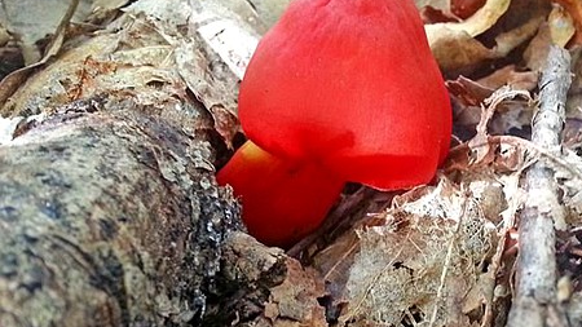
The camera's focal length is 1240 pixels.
How broad is the mushroom stem at (280,194)?
=> 1.8cm
Checking: how far is the mushroom stem at (280,194) from the red mushroom at (340,98)?
=> 2.3cm
So how far away from us is the curled dry leaf at (498,4) in this picture?
=> 22.1cm
Depth of the mushroom stem at (280,194) from the viewer?
=> 19.4cm
What depth would a depth sensor at the camera report for the red mushroom at (340,98)?
=> 18.0cm
